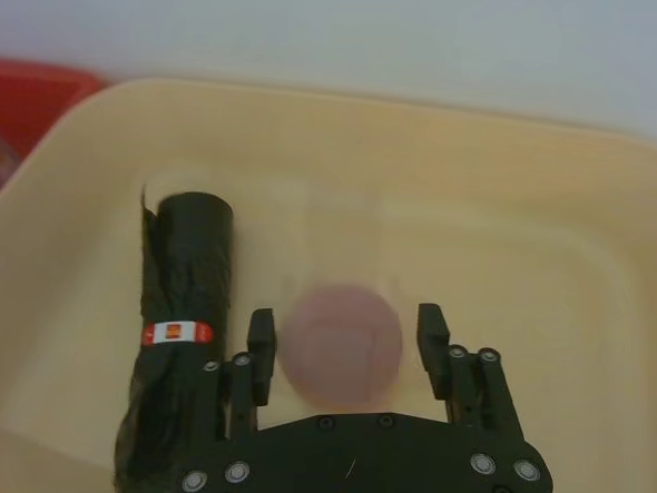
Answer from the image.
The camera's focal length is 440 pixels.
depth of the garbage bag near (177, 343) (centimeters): 21.9
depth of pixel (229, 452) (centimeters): 11.0
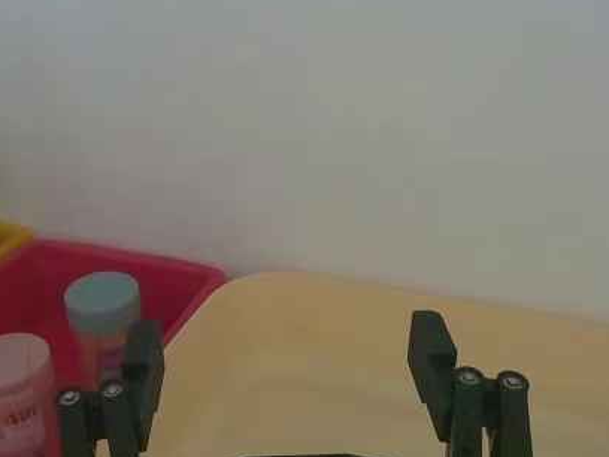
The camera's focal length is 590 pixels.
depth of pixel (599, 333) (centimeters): 38.1
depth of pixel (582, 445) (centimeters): 38.5
